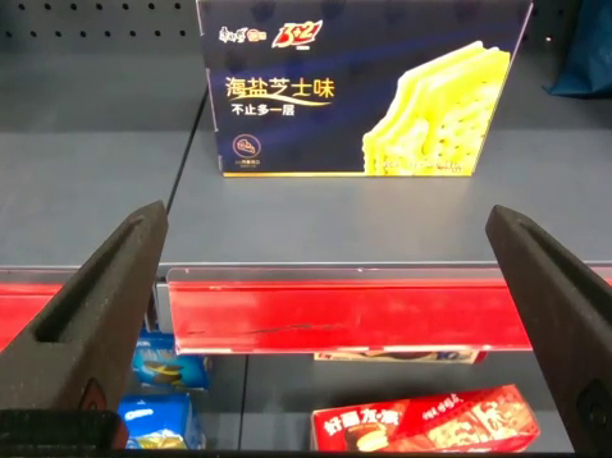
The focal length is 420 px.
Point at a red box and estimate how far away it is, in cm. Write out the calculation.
Location: (479, 421)
Endpoints: (314, 443), (533, 415)
Apparent size = sqrt((533 - 314)^2 + (443 - 415)^2) = 221 px
Actual size ≈ 25.6 cm
Depth = focal length * actual size / apparent size = 420 * 25.6 / 221 = 48.7 cm
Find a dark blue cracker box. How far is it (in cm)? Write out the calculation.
Location: (357, 82)
Endpoints: (209, 88), (502, 88)
Apparent size = 502 - 209 = 293 px
Actual size ≈ 16.8 cm
Depth = focal length * actual size / apparent size = 420 * 16.8 / 293 = 24.1 cm
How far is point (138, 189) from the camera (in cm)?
26.8
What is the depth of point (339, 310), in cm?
22.7
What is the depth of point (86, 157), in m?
0.292
